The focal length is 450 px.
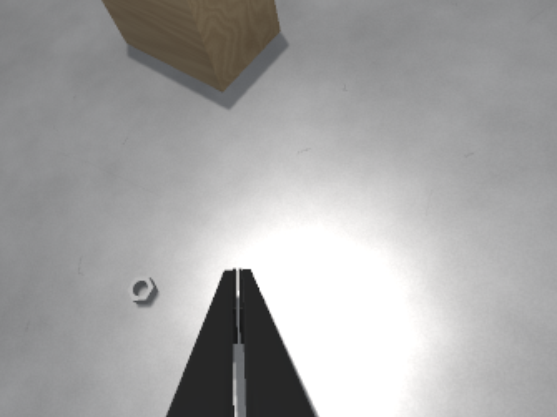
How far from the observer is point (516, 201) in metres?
0.168

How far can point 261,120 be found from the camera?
206 millimetres

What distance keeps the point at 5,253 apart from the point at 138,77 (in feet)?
0.363

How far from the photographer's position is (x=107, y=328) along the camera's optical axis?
0.556 ft

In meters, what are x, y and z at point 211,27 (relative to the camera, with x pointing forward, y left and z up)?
(0.191, 0.028, 0.076)

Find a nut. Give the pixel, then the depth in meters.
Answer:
(147, 294), 0.168 meters

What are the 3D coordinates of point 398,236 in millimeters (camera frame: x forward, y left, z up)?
(169, -43, -10)

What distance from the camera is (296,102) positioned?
0.208 m

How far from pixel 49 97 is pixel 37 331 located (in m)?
0.133

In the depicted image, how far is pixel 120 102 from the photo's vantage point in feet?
0.749

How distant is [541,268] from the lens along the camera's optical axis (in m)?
0.156

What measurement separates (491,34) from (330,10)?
74 mm

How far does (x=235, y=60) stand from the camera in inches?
8.42

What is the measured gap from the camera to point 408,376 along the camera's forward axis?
0.146 m

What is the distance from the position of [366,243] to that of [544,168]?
0.224ft
